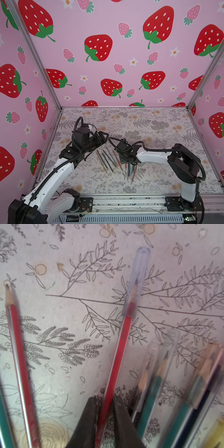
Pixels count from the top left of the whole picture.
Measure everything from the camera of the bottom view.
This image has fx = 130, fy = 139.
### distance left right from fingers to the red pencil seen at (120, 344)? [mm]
right by 12 mm

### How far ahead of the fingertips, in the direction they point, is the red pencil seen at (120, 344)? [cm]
2.1 cm

